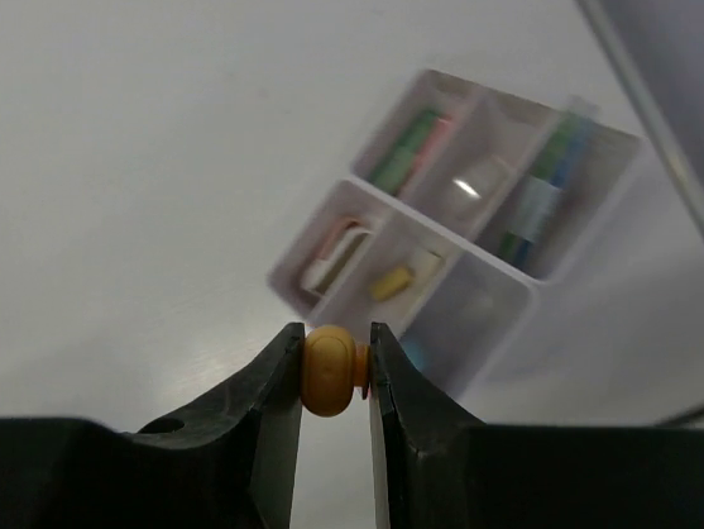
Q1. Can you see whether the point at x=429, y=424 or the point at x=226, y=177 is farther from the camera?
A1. The point at x=226, y=177.

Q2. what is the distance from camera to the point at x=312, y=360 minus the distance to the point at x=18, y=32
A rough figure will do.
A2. -34 centimeters.

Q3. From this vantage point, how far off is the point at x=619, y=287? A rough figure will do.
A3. 37 centimeters.

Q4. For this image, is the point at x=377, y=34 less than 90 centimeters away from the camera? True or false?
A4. True.

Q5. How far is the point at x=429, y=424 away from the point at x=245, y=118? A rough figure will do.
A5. 40 centimeters.

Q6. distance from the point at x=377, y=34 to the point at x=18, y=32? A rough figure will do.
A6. 34 centimeters.

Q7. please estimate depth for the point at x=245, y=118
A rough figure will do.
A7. 43 centimeters.

